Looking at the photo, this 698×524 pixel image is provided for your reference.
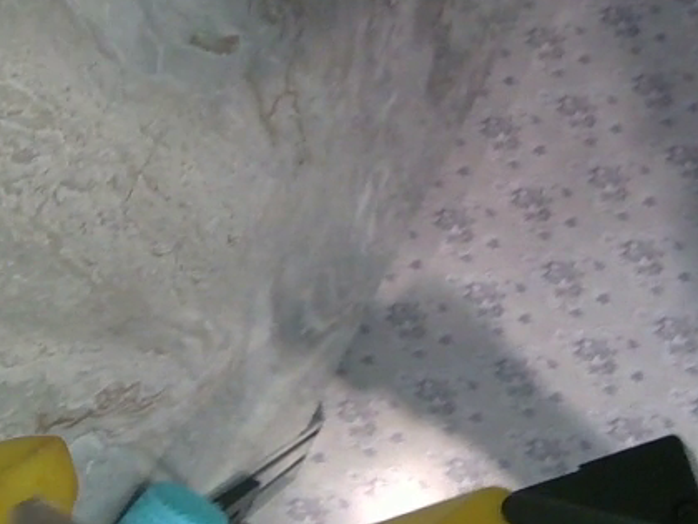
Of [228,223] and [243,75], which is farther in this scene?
[228,223]

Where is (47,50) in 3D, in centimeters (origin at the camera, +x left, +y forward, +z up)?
(5.7, 12.3, 4.0)

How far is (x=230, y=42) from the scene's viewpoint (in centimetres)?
17.8

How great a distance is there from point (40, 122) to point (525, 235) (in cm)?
61.9

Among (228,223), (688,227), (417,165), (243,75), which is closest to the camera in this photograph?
(243,75)

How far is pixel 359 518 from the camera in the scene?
2.300ft

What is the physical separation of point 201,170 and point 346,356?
0.534 m

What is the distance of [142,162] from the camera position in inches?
6.67

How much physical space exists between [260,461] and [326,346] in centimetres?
9.8

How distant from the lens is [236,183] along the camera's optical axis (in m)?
0.228

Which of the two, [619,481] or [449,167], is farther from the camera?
[449,167]

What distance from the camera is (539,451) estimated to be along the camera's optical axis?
0.674 meters

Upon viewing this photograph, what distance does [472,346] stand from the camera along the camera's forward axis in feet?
2.281

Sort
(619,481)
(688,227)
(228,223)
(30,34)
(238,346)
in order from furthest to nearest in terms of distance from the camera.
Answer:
(688,227) → (238,346) → (228,223) → (619,481) → (30,34)

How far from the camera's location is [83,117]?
0.141 m

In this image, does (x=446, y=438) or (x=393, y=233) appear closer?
(x=393, y=233)

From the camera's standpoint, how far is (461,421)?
2.263 feet

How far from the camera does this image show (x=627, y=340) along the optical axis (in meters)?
0.667

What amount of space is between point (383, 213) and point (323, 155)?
0.604 feet

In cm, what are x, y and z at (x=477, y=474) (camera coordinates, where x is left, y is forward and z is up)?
(-13.5, 68.4, -22.1)

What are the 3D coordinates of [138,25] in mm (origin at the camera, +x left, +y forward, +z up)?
(46, 141, 51)

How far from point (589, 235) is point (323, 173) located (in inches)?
18.19

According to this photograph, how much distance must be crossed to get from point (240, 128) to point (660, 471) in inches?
5.97
